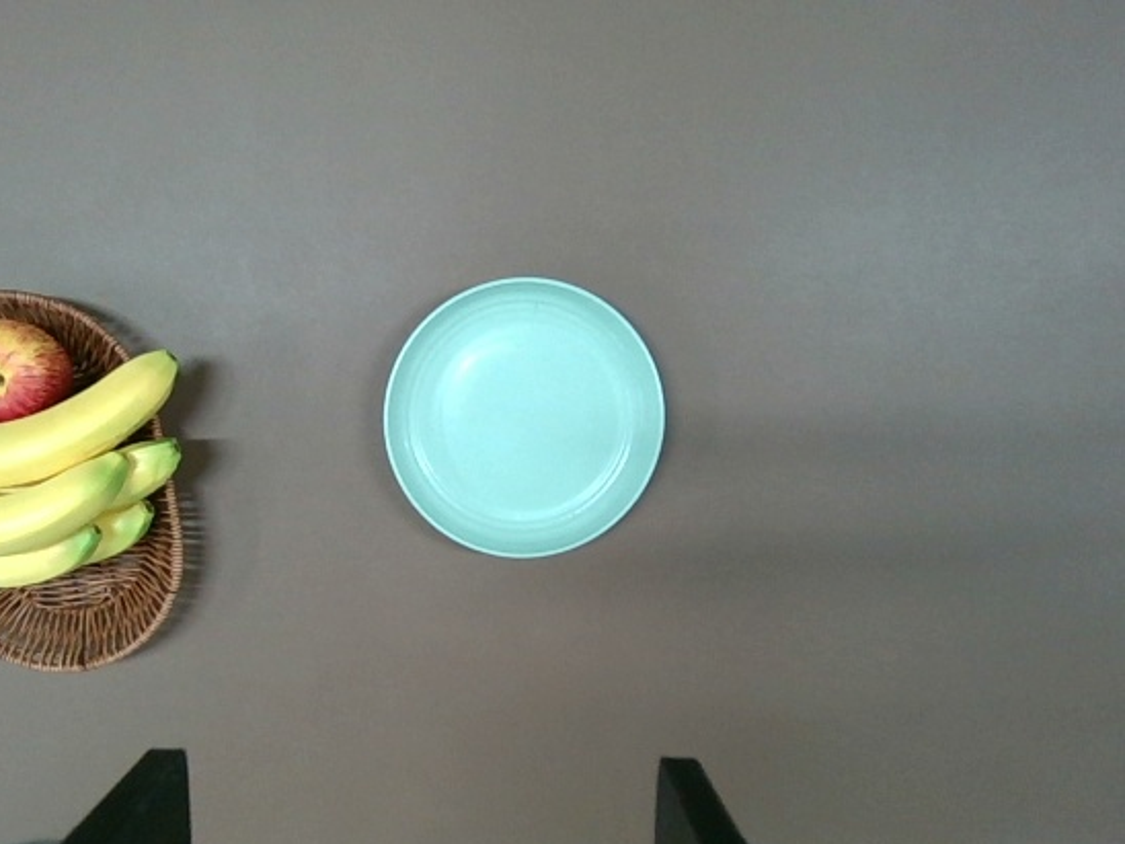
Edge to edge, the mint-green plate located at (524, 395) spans 7.8 inches.
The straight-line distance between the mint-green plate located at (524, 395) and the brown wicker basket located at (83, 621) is 14.9 inches.
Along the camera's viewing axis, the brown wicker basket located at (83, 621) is 24.0 inches out.
